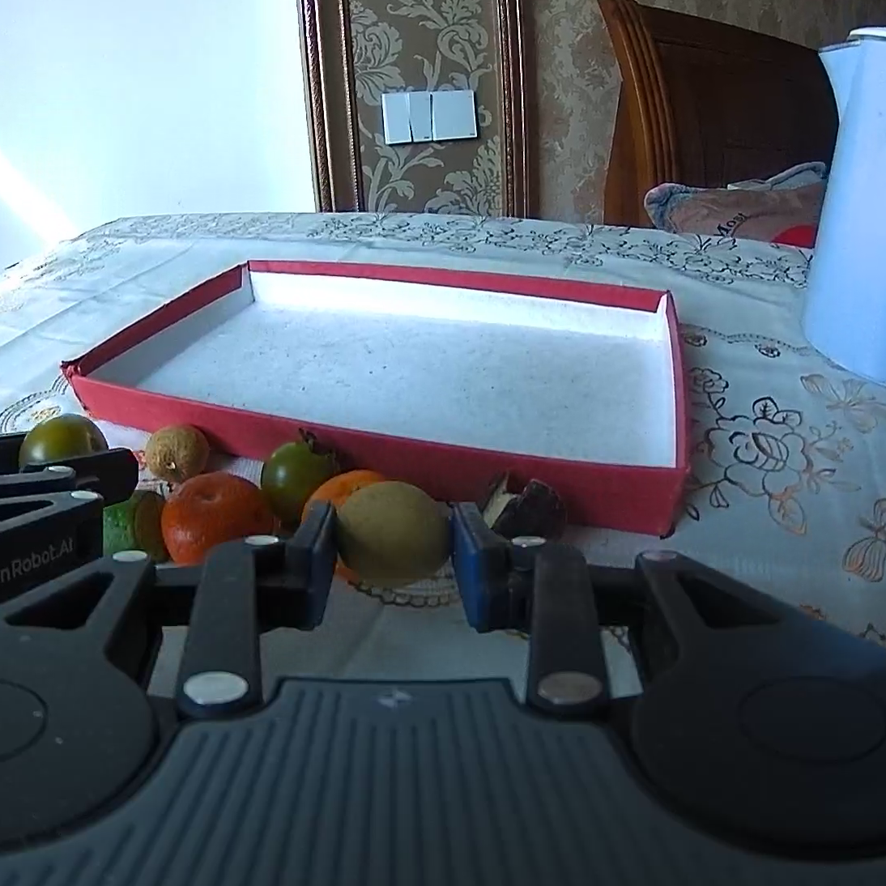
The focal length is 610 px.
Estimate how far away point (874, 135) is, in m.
0.270
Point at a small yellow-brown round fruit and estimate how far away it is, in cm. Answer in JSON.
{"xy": [394, 536], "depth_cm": 13.1}
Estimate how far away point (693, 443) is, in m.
0.273
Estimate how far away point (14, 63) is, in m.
0.776
